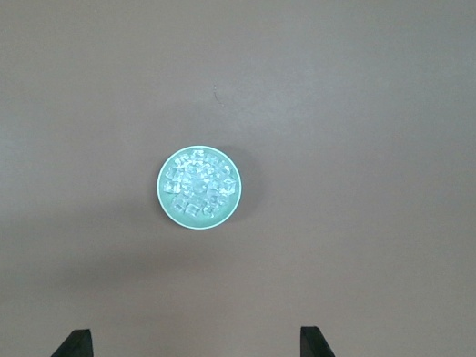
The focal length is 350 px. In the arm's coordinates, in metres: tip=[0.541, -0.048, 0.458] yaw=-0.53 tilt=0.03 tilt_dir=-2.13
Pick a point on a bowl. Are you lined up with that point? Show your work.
Bowl: at (166, 204)
Where the gripper would land: (211, 202)
Offset right in the image ≈ -0.074 m
Offset up in the image ≈ 0.000 m
Image right, in the arm's axes = (cos(yaw), sin(yaw)) = (cos(-0.53), sin(-0.53)) = (0.863, -0.506)
Image up, in the arm's axes = (-sin(yaw), cos(yaw)) = (0.506, 0.863)
Move = offset right × image right + offset up × image up = -0.074 × (0.863, -0.506) + 0.000 × (0.506, 0.863) = (-0.064, 0.037) m
Target = tip + move = (0.541, -0.048) + (-0.064, 0.037) = (0.477, -0.011) m
Length of the move = √((-0.064)² + 0.037²) = 0.074 m
Lined up (within 0.02 m)? 0.074 ≥ 0.02, so no
